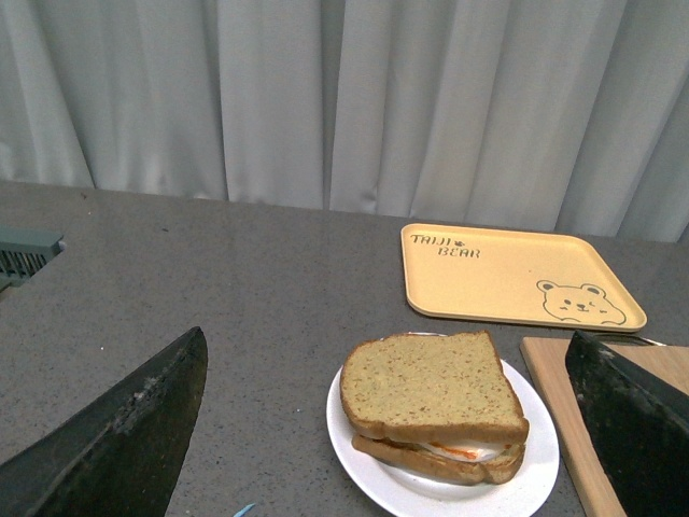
Prompt: For this image, determine the depth of the spot at pixel column 57, row 461.
Response: 61 mm.

Prompt: Work out whether the spot at pixel column 370, row 293 or the spot at pixel column 311, row 487 is the more distant one.
Response: The spot at pixel column 370, row 293.

Prompt: Can you tell how much farther the camera is from the spot at pixel column 632, row 37 than from the spot at pixel column 536, row 351?
Response: 122 mm.

